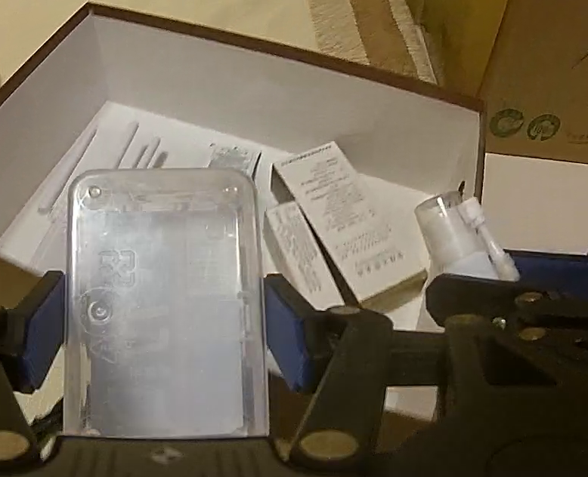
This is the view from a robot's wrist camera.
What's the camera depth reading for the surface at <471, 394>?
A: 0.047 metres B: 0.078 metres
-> B
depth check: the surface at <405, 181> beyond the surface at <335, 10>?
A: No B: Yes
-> A
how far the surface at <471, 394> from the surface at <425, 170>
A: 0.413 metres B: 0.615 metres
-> A
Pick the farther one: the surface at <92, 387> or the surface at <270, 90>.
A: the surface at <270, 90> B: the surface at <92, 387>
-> A
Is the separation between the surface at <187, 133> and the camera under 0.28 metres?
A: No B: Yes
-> A
